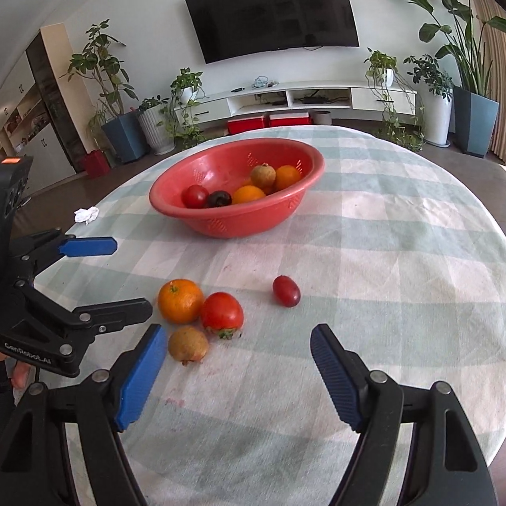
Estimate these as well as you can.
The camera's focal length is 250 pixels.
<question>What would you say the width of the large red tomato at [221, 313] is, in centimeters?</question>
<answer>3.2 centimeters</answer>
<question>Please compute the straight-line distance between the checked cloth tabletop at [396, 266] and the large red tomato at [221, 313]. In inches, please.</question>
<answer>6.0 inches</answer>
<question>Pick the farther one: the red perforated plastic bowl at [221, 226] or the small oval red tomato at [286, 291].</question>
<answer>the red perforated plastic bowl</answer>
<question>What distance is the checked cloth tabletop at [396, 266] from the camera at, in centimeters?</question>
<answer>18.0 centimeters</answer>
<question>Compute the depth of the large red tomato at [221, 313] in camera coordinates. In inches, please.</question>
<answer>6.5 inches</answer>
